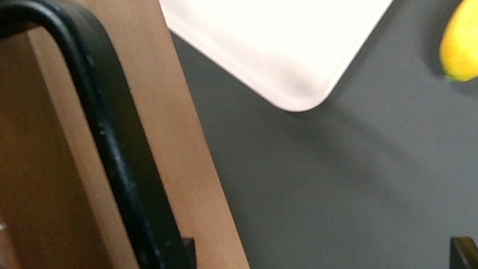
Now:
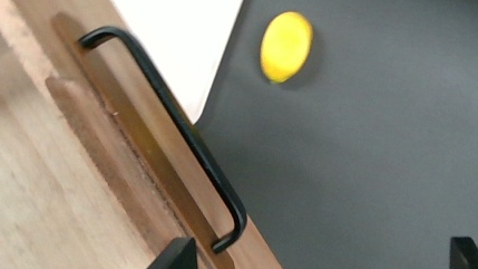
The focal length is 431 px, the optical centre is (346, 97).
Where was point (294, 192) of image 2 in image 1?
[428, 238]
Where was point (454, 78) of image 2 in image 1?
out of view
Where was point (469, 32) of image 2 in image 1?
out of view
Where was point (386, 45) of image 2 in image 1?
out of view
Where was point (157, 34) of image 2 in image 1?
out of view
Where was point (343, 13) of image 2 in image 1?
out of view
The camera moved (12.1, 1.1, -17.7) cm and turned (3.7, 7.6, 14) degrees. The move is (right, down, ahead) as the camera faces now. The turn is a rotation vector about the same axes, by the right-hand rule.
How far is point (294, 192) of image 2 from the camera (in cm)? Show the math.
In image 1: (428, 238)
Lens distortion: small
With the camera's turn undone = (428, 238) rotated by (-3.7, -7.6, -14) degrees = (406, 249)
Parallax in x = 406 − 294 = 112 px
Pixels from centre = 406 − 346 = 60 px
Depth = (focal length × move right − pixels from centre × move ahead) / parallax = (431 × 12.1 − 60 × (-17.7)) / 112 = (5215.1 − (-1062)) / 112 = 6277.1 / 112 = 56.0 cm
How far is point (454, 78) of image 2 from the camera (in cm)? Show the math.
In image 1: out of view, so can't triangulate
Estimated depth ≈ 55.0 cm
